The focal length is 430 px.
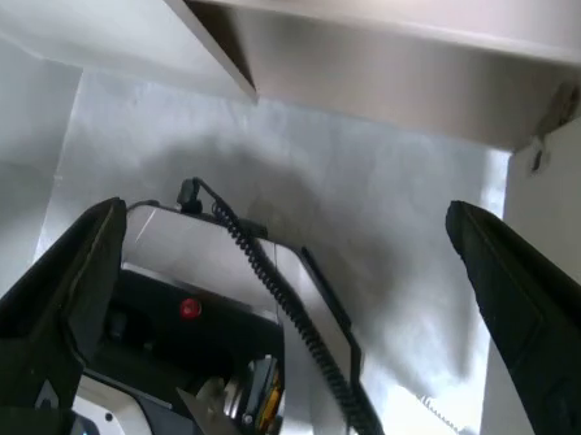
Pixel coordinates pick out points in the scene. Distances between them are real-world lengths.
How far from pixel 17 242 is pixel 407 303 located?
2.455 feet

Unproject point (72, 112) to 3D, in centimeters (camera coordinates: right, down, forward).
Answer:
(-45.8, -22.2, 86.0)

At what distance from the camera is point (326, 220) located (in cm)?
75.8

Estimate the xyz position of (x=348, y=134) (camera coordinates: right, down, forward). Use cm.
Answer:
(9.9, -14.2, 73.7)

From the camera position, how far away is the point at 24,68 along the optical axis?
2.278 ft

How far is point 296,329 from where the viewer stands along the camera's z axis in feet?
1.743

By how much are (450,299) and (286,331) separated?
0.320 metres

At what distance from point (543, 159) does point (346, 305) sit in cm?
38.7

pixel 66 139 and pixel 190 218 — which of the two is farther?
pixel 66 139

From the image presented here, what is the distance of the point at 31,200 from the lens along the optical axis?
80.1 centimetres

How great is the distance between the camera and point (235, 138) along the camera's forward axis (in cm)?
79.2

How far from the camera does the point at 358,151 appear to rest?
0.738 meters

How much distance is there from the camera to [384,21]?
1.232ft

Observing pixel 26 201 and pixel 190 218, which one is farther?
pixel 26 201

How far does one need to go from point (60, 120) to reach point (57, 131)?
2.4 cm

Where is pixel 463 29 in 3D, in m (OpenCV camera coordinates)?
(0.142, -0.156, 0.361)

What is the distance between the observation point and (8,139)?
70.9cm

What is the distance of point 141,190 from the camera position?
848 mm

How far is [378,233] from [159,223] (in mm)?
372

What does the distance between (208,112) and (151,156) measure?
0.494 ft

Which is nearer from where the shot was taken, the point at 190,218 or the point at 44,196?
the point at 190,218
